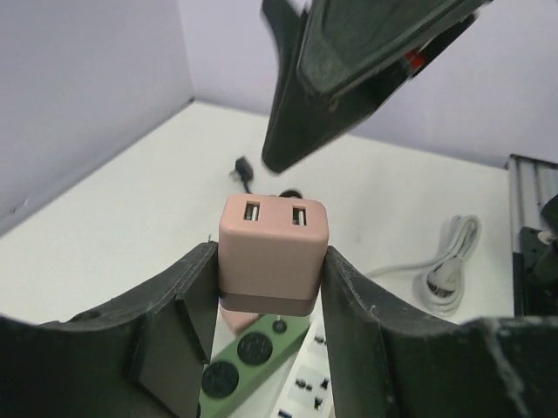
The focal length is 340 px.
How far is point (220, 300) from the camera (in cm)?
13.6
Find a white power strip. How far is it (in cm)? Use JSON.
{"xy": [307, 396], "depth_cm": 31.8}
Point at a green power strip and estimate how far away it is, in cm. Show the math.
Position in the image: (250, 359)
Edge pixels: (231, 344), (265, 380)
Apparent span = √((265 − 231)² + (380 − 344)²) = 50 px
Physical span ≈ 5.0 cm
Distance from the camera = focal length × physical span / apparent span = 340 × 5.0 / 50 = 34.0 cm
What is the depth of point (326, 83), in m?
0.10
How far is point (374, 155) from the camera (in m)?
0.66
